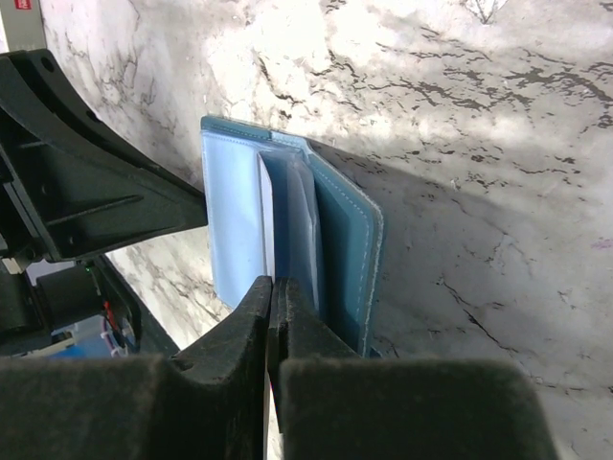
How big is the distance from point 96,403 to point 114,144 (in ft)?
0.700

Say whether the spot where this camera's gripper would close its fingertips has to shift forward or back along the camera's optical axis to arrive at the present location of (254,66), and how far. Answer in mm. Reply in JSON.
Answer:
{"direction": "forward", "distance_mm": 24}

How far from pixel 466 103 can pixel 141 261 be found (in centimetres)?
32.0

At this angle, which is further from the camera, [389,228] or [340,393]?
[389,228]

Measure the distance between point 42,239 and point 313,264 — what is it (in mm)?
152

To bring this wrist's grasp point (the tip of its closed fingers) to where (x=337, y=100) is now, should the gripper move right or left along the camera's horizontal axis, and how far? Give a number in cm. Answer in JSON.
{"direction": "right", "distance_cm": 2.1}

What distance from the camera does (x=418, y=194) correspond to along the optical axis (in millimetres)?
131

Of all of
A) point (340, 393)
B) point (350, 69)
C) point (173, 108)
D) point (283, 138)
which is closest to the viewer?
point (340, 393)

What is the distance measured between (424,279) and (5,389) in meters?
0.123

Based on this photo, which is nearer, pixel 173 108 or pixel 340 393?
pixel 340 393

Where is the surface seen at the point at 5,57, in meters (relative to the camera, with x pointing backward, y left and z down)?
(-0.184, 0.137, -0.078)

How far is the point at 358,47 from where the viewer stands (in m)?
0.132

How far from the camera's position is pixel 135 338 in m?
0.426

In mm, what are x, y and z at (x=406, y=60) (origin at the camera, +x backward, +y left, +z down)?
(-121, -29, -49)

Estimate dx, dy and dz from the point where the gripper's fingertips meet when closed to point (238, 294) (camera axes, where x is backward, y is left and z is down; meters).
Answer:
(-0.059, 0.024, 0.013)

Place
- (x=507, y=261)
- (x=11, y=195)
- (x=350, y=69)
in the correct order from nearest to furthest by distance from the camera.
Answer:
(x=507, y=261), (x=350, y=69), (x=11, y=195)

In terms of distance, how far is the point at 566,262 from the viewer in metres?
0.104

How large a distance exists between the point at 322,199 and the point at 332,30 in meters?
0.056

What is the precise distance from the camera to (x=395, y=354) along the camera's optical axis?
157 mm

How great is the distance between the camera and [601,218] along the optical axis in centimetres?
9.5

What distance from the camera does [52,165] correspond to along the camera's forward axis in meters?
0.202

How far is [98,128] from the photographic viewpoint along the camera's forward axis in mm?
217

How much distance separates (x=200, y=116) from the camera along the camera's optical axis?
216 mm

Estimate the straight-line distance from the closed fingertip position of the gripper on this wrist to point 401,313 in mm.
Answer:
46

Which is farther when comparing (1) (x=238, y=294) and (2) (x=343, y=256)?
(1) (x=238, y=294)

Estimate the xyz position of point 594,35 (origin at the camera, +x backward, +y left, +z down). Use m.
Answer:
(-0.088, -0.060, -0.041)

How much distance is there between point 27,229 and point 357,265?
0.180 m
